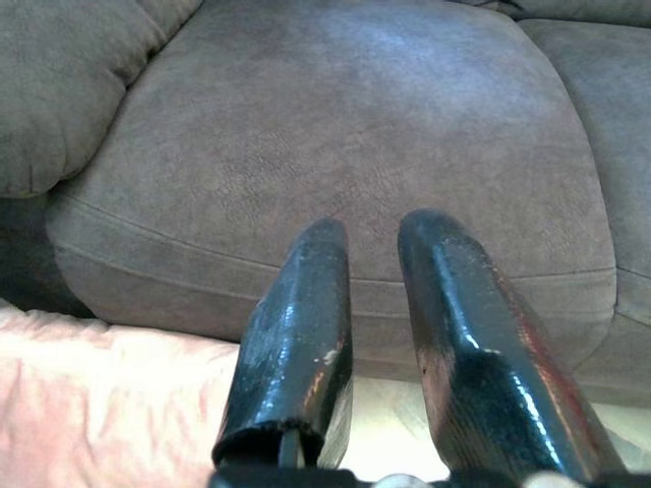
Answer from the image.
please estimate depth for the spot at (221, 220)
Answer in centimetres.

Maybe 33.2 centimetres.

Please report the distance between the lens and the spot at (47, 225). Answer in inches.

It's about 13.1 inches away.

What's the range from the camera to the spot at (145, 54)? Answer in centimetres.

The camera is 39.8 centimetres from the spot at (145, 54).

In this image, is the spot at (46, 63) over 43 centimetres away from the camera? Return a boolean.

false

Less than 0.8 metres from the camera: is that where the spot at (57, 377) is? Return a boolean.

true

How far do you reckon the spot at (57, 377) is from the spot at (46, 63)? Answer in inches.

Approximately 10.3 inches.

